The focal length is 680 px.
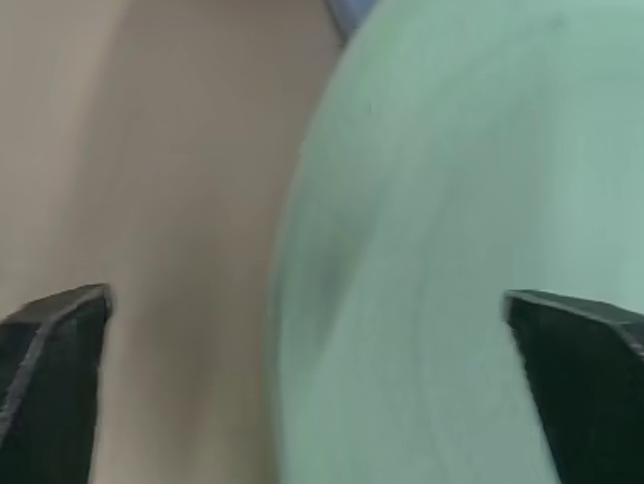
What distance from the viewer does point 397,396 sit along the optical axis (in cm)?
14.3

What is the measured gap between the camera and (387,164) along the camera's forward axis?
13.8cm

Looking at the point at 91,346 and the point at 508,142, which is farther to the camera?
the point at 508,142

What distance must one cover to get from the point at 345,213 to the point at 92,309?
0.191ft

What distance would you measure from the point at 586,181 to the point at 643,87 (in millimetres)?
32

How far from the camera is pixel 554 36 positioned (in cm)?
16.2

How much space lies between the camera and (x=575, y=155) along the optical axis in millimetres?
169

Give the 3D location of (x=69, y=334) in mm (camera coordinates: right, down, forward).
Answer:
(-30, 11, 78)

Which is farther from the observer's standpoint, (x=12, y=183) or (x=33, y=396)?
(x=12, y=183)

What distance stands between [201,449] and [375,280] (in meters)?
0.05

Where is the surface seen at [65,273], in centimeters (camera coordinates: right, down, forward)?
(-5.4, 0.7, 13.6)

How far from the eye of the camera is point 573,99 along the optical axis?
0.555 feet

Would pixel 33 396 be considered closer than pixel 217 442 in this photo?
Yes

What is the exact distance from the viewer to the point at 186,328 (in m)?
0.14

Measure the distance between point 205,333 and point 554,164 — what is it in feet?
0.30

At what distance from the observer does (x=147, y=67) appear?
0.16m

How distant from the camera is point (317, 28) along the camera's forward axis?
0.602 ft

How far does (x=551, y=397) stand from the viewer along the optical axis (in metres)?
0.10

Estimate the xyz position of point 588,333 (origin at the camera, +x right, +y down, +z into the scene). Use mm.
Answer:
(33, 11, 87)

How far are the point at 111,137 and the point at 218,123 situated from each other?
2.6 cm

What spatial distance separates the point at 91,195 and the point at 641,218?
0.438 feet
